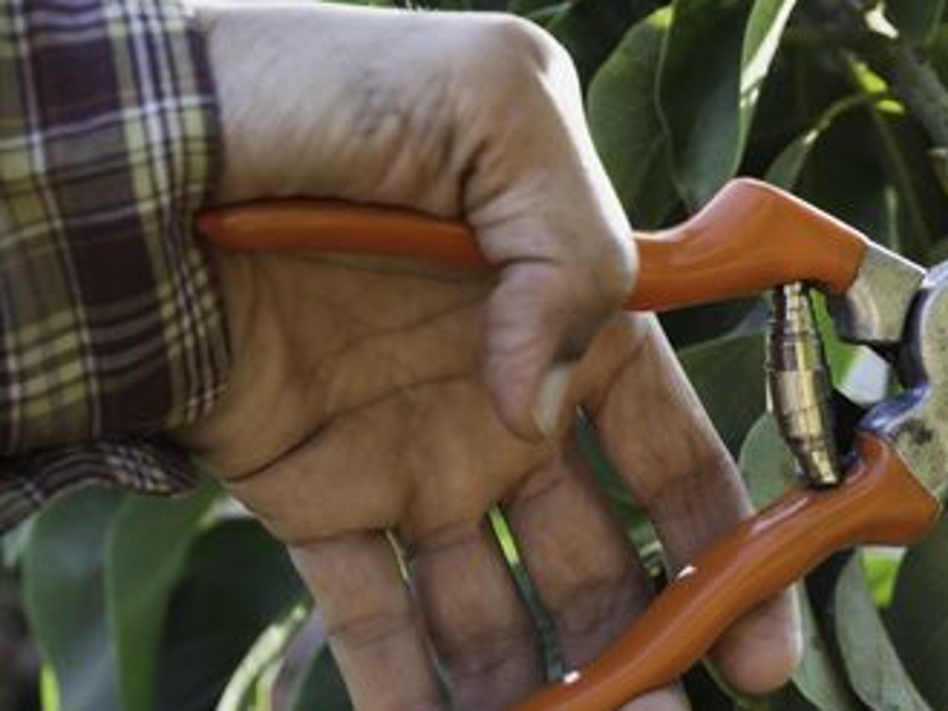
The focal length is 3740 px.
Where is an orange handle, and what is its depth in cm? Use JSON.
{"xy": [669, 260], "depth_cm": 73.1}
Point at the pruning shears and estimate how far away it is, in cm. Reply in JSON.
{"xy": [891, 453], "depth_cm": 75.9}
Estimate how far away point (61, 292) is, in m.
0.713
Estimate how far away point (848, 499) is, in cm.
75.4
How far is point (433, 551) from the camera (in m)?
0.795
